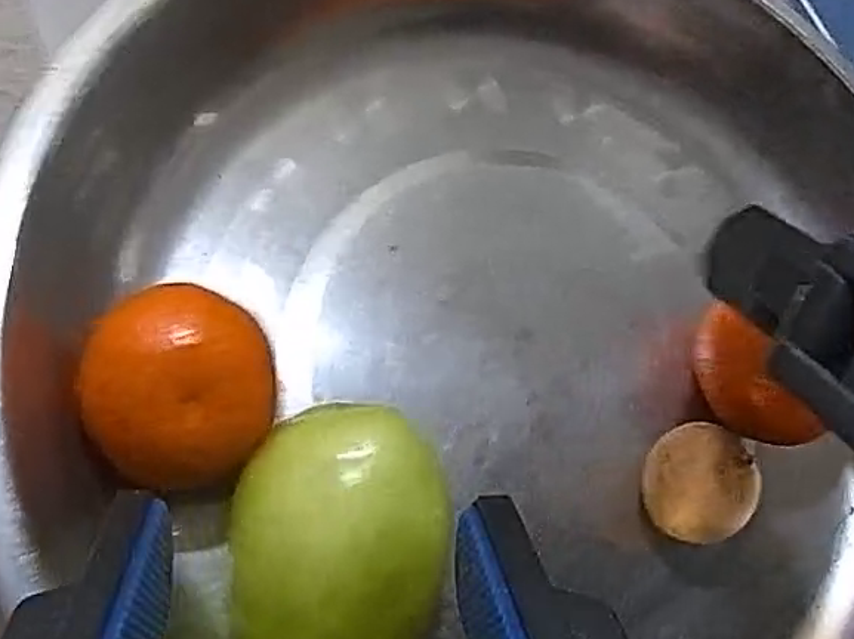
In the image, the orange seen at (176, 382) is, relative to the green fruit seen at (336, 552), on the left.
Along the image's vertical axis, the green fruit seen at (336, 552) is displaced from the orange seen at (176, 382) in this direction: down.
